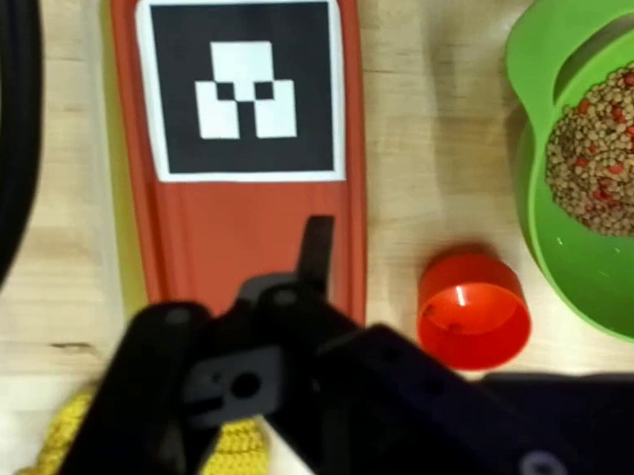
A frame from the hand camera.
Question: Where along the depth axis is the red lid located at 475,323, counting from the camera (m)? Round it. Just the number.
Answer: 0.42

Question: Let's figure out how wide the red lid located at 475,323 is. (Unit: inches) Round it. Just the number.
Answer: 3

